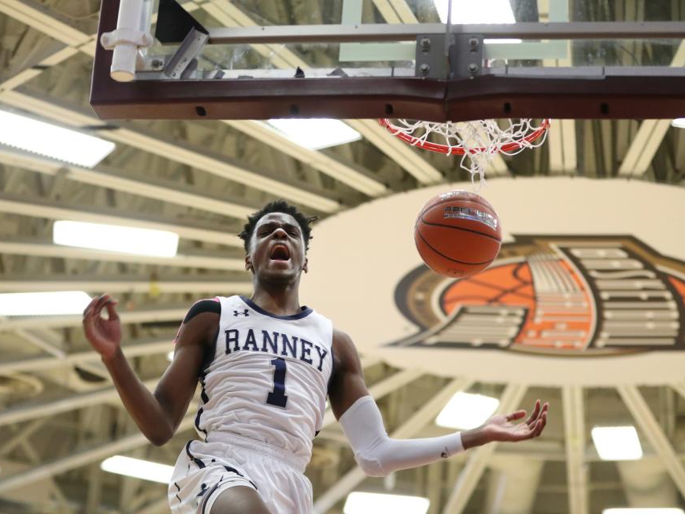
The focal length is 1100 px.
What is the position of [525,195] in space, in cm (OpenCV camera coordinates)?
(198, -66, 1195)

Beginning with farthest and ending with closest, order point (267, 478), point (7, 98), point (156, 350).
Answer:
point (156, 350), point (7, 98), point (267, 478)

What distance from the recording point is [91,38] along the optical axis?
33.5ft

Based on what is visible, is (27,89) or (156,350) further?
(156,350)

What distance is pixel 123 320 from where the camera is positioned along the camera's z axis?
15443mm

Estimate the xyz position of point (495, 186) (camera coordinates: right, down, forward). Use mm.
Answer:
(1636, -754, 11841)

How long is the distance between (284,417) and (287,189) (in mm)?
8027

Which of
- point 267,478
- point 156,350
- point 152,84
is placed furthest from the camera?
point 156,350

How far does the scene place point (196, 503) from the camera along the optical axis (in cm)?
466

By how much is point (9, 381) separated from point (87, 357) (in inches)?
60.0

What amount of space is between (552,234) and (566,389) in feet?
14.3

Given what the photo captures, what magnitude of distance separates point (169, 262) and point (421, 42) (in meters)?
8.71

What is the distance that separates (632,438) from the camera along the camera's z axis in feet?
61.3

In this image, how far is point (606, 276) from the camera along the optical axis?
43.4 feet

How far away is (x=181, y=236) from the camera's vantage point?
14204mm

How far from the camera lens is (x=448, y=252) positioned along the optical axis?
6.95 m

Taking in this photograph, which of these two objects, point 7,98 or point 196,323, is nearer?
point 196,323

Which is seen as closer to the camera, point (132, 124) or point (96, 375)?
point (132, 124)

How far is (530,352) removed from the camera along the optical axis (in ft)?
48.5

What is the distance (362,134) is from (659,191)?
3.22 meters

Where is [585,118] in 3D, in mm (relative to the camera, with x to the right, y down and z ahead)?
(1286, -734, 5856)

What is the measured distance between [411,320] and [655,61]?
8.51 meters

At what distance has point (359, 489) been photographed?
20.8 metres
